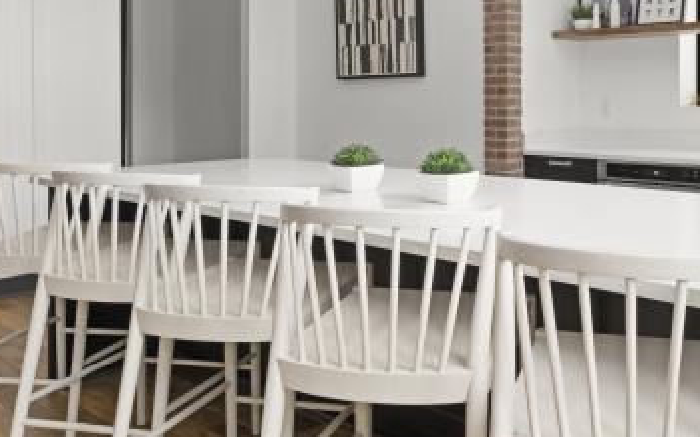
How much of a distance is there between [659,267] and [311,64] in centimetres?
514

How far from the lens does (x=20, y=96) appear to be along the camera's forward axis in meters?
5.19

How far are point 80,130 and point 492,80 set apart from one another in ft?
8.05

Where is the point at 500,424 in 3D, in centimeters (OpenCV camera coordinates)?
(23, 32, 132)

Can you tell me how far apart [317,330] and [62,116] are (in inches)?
163

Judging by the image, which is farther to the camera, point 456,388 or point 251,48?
point 251,48

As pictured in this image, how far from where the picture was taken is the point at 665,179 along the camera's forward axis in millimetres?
4015

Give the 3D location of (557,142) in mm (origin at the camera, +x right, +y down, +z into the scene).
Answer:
(1250, -458, 4986)

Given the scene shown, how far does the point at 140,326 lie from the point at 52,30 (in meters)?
3.67

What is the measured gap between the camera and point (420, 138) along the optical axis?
17.1 ft

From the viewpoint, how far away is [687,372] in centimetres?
147

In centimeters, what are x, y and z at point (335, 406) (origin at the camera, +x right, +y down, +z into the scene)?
(-3, 54, 257)

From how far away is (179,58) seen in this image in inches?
298

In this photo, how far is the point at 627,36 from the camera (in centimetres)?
467

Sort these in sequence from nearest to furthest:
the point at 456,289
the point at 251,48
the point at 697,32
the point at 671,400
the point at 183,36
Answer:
the point at 671,400
the point at 456,289
the point at 697,32
the point at 251,48
the point at 183,36

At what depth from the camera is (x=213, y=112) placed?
7.20 meters

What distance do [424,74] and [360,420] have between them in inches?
131

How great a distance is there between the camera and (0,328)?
447cm

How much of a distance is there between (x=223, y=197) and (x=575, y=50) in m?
3.73

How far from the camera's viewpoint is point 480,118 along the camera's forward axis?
15.8ft

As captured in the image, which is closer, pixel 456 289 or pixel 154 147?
pixel 456 289

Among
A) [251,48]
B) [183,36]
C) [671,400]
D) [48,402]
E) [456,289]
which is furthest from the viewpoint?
[183,36]

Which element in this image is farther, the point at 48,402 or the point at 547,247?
the point at 48,402
